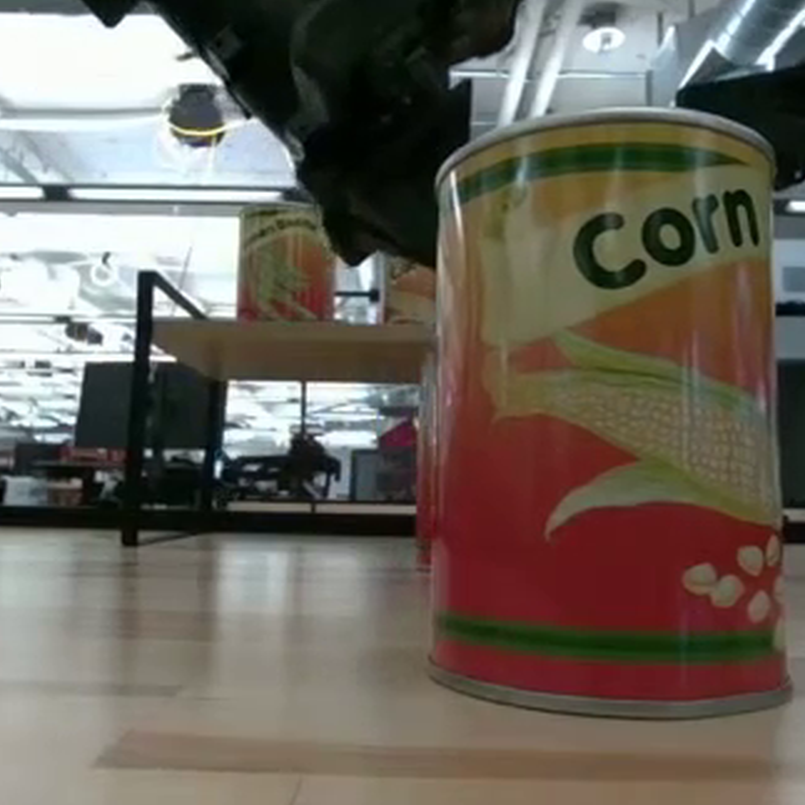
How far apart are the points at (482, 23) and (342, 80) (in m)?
0.127
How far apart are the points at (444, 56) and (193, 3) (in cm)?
10.1
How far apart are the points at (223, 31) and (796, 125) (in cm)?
28.9
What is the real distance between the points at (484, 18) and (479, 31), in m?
0.008
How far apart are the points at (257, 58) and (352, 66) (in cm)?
9.1
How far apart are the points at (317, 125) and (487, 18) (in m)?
0.115
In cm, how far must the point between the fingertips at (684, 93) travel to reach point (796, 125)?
5.9
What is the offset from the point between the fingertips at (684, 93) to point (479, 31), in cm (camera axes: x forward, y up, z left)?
-10.5, -1.7, 11.9
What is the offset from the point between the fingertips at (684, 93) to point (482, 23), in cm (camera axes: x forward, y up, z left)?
-11.0, -1.6, 11.9
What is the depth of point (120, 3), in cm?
33.2
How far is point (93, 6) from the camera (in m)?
0.323
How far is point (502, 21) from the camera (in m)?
0.326
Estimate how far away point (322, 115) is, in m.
0.235
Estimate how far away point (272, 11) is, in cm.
29.1
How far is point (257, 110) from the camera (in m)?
0.313
